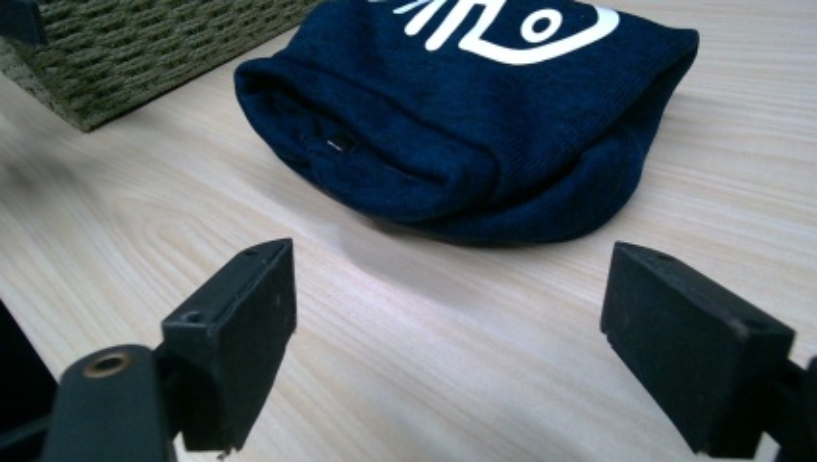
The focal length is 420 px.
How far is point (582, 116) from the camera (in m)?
0.172
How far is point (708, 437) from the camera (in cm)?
6.6
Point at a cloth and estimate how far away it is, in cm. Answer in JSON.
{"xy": [463, 112], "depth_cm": 18.4}
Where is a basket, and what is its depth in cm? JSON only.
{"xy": [131, 47], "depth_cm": 31.8}
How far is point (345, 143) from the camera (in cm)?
20.5
